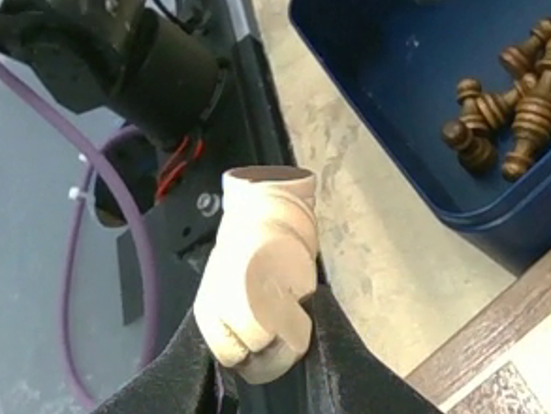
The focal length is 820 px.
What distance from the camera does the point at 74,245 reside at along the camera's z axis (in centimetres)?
53.7

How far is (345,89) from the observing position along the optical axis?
13.99 inches

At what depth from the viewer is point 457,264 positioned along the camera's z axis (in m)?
0.341

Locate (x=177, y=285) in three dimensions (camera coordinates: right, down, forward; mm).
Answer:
(-53, 43, 447)

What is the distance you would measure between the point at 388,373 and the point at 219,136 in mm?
380

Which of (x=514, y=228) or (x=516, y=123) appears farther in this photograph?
(x=516, y=123)

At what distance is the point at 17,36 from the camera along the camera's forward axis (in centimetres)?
40.3

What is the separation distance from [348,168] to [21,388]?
26.0 centimetres

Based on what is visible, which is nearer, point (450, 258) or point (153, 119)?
point (450, 258)

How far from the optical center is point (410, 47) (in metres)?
0.412

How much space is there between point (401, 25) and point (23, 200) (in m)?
0.333

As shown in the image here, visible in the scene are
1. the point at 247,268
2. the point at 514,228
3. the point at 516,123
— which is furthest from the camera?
the point at 516,123

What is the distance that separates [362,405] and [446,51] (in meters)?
0.330

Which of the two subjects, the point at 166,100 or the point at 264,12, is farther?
the point at 264,12

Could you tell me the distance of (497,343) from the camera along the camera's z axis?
0.940ft

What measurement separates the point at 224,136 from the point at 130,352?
5.22 inches

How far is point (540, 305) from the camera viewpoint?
28.1cm

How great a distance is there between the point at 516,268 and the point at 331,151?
14.8 centimetres

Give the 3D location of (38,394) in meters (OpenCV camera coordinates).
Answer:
(-0.145, 0.115, 0.498)

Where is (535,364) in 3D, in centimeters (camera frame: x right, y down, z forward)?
(8.7, 5.3, 27.4)

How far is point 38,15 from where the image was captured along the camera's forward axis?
1.294 ft

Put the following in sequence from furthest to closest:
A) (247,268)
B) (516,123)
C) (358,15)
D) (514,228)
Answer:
(358,15) → (516,123) → (514,228) → (247,268)

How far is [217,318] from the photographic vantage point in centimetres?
11.1
